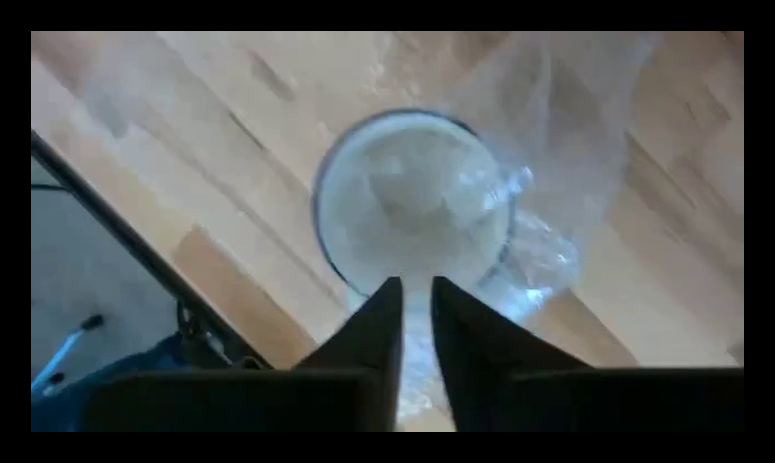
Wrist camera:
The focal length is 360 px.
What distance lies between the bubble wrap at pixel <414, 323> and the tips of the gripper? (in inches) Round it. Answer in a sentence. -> It measures 7 inches.
